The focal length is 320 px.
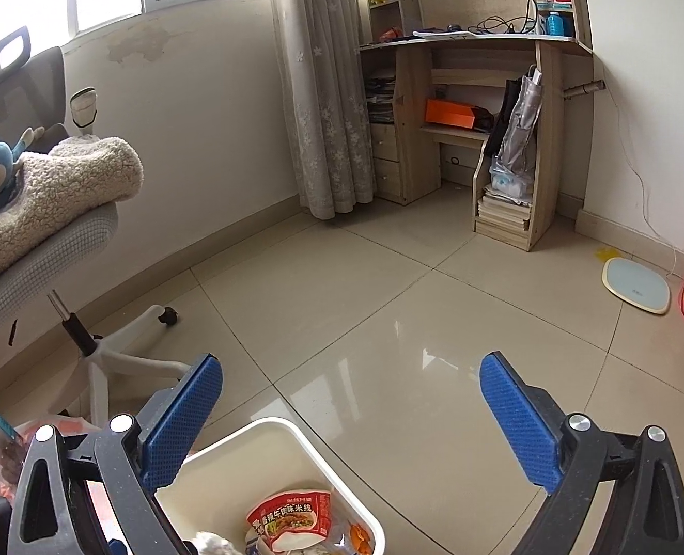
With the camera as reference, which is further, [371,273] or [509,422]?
[371,273]

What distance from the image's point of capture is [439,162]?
142.2cm

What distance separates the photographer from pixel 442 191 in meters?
1.45

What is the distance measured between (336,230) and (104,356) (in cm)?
96.1

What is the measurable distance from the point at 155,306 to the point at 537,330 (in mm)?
1114

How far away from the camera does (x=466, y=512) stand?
0.42m

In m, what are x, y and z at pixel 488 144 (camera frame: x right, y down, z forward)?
(0.494, -0.447, 0.927)

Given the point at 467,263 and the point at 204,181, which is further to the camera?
the point at 204,181

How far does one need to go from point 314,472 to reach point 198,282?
922 millimetres

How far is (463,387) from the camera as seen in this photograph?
0.63 meters

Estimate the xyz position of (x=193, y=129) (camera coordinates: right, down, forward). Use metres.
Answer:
(-0.580, -0.565, 1.042)

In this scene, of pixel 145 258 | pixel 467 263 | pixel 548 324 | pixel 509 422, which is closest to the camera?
pixel 509 422

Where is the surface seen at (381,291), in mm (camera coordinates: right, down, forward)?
(115, 41, 940)

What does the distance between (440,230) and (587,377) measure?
769 millimetres

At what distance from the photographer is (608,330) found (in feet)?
2.05

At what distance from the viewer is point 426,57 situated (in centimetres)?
110.5

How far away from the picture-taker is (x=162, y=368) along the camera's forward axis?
0.67m

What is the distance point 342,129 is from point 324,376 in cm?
88.0

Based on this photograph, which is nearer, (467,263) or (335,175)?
(467,263)

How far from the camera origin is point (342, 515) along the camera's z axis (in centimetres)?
41.9

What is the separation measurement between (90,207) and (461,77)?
4.391ft

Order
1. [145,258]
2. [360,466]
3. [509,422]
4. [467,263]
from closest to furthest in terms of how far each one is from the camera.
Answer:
1. [509,422]
2. [360,466]
3. [467,263]
4. [145,258]

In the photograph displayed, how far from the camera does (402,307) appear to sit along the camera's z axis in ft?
2.84
